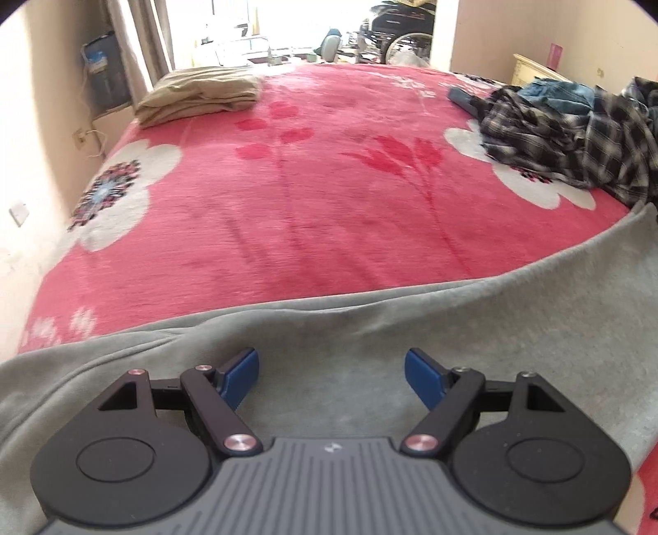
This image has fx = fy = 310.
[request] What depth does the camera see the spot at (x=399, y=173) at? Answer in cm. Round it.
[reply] about 31 cm
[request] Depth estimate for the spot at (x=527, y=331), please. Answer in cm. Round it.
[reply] about 17 cm
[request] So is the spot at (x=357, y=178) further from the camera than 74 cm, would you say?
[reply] no
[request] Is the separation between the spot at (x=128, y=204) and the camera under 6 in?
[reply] no
